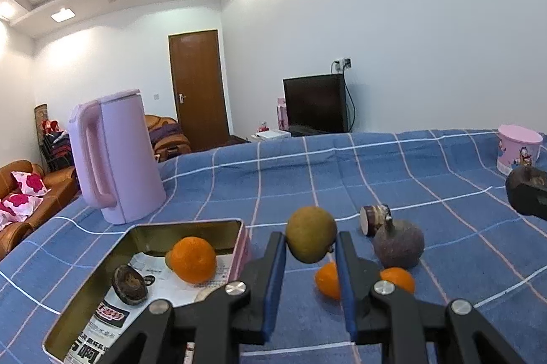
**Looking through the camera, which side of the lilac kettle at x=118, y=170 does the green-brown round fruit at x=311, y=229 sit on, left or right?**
Right

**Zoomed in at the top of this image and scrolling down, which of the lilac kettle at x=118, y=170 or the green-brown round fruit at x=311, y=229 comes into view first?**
The lilac kettle

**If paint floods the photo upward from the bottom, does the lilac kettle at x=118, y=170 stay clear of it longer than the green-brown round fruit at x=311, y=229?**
Yes

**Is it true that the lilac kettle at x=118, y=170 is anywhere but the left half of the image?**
No

